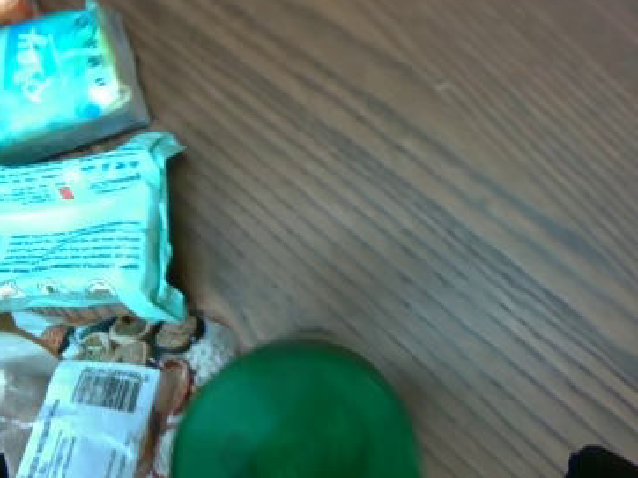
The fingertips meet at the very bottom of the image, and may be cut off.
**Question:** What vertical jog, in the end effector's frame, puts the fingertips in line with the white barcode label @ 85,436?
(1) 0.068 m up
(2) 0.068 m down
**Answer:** (2)

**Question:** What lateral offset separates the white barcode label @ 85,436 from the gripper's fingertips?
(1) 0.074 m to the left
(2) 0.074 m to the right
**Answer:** (1)

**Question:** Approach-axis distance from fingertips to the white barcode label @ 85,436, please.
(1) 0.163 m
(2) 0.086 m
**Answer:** (2)

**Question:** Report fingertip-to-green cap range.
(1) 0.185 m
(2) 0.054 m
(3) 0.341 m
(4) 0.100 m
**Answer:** (2)

